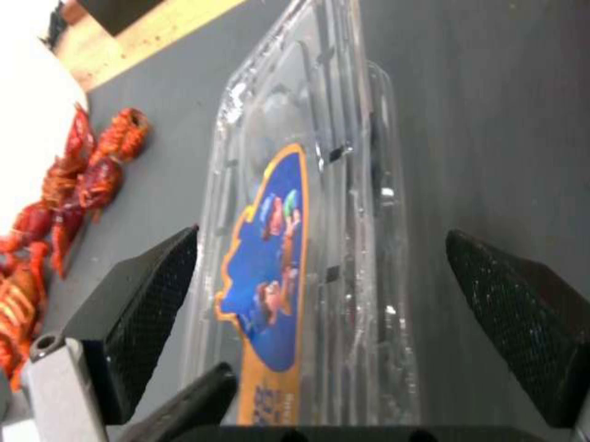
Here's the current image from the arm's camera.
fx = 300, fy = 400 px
How far does the camera sit from the point at [187, 74]?

11.8 in

Is the point at [216, 220] less than 20 in from the camera? Answer yes or no.

yes

Compared with the point at [184, 218], is the point at [539, 158] farther from the camera? Answer yes or no.

no

How far is the point at [25, 188] from me, looking through this camera?

12.2 in

distance camera the point at [516, 144]

5.4 in

